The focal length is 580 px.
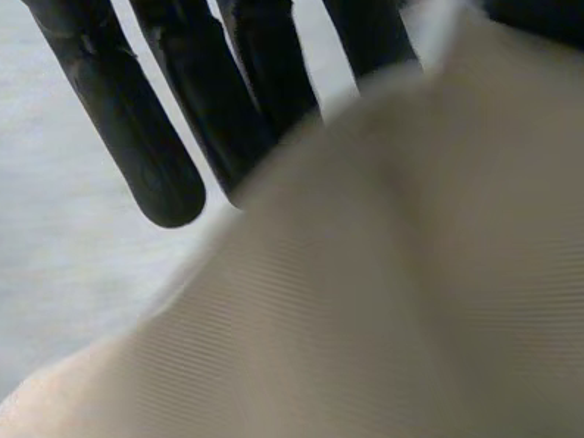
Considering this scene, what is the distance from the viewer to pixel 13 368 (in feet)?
2.059

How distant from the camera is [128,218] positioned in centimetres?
75.9

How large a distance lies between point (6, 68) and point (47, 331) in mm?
311

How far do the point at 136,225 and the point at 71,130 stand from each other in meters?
0.142

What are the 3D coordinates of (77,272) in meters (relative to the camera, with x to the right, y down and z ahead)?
(-0.253, 0.064, 0.697)

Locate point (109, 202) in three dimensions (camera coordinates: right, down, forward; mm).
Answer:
(-230, -21, 746)

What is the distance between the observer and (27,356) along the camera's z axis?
639mm

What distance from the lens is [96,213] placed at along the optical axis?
2.396ft

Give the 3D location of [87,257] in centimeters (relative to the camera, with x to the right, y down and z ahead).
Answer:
(-24.5, 4.7, 70.9)

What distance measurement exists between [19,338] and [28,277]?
68 millimetres

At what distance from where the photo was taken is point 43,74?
0.724 metres

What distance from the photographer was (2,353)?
62.3 centimetres

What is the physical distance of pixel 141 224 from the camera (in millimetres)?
771

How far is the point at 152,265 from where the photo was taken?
2.514ft

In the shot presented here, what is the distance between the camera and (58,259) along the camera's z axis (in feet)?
2.249
